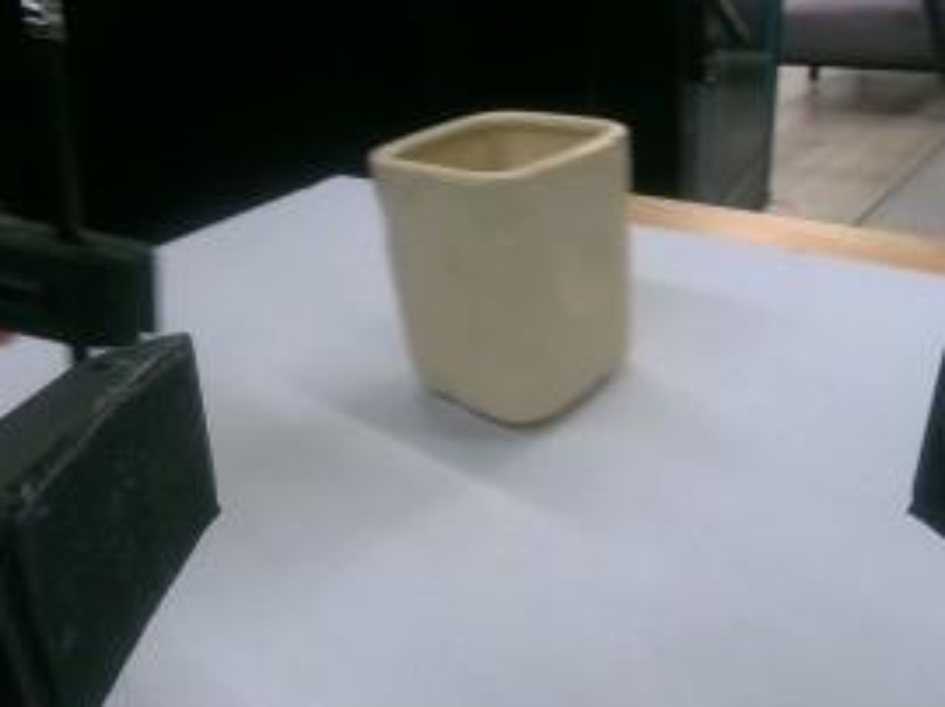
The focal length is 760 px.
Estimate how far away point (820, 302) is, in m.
0.383
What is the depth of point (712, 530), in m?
0.258
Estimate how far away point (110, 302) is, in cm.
18.2
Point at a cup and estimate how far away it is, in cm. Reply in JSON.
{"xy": [502, 183], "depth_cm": 25.5}
